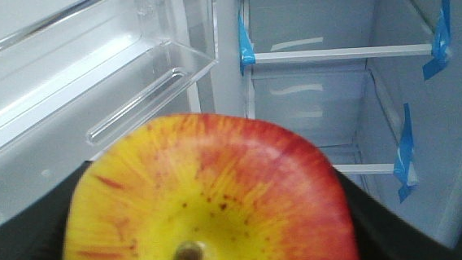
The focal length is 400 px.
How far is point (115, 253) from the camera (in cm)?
7.0
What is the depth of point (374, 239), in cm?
7.6
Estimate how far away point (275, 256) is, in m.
0.075
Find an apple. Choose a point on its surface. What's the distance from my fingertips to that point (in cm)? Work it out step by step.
Where the fingertips would meet: at (213, 191), depth ~ 12.0 cm
Apple: at (205, 206), depth ~ 8.1 cm
Ahead = object depth - fingertip depth = 8.1 - 12.0 = -3.9 cm
Right of the fingertips ~ -0.2 cm
Down from the fingertips ~ -0.7 cm
Distance = sqrt(ahead**2 + right**2 + down**2) = sqrt((-3.9)**2 + (-0.2)**2 + (-0.7)**2) = 4.0 cm
